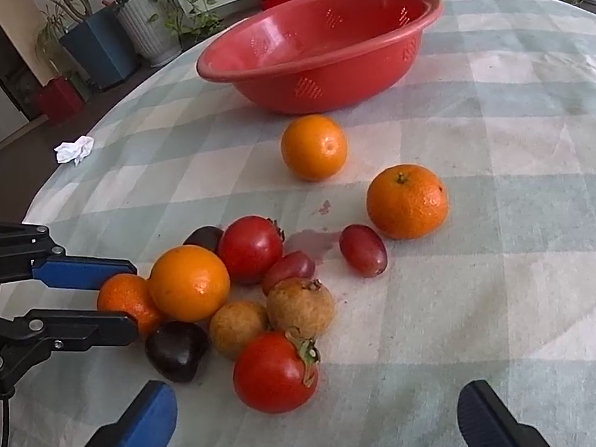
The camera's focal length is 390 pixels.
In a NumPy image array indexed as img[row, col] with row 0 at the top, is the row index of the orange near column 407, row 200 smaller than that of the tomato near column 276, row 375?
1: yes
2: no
1: yes
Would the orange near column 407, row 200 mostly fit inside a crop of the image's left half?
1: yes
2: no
2: no
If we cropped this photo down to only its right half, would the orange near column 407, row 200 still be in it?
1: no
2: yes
2: yes
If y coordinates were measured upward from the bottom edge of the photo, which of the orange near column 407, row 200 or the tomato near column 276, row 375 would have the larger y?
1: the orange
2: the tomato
1: the orange
